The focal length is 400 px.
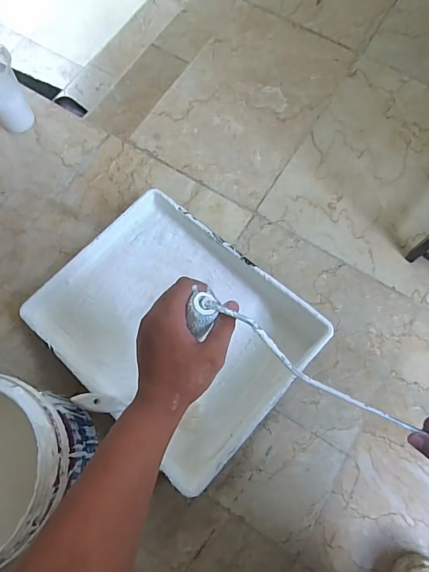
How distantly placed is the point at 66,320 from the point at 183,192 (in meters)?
0.283

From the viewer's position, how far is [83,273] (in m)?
0.604

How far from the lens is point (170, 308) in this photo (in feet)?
1.224

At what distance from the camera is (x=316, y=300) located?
623 mm

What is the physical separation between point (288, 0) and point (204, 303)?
734mm

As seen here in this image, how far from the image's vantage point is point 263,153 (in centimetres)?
69.7

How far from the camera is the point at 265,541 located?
0.520m

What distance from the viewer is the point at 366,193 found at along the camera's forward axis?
26.58 inches

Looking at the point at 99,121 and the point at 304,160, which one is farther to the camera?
the point at 99,121

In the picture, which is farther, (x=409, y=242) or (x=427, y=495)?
(x=409, y=242)

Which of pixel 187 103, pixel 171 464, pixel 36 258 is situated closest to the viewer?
pixel 171 464

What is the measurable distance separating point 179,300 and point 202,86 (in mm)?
517

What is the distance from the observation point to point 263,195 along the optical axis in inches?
26.48

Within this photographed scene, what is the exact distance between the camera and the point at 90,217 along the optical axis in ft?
2.169

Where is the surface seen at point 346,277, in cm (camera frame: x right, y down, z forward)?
(21.0, -1.3, 63.1)

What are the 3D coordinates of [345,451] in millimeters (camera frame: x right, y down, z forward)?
(182, 231, 553)

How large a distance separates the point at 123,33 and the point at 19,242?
1.025 m

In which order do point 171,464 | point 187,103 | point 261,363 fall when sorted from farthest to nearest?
point 187,103 > point 261,363 > point 171,464

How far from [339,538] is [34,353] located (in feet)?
1.626

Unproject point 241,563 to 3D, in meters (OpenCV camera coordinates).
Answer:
(0.034, 0.358, 0.513)

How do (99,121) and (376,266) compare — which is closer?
(376,266)

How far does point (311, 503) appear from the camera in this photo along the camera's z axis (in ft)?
1.753

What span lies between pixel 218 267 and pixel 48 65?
4.892 ft
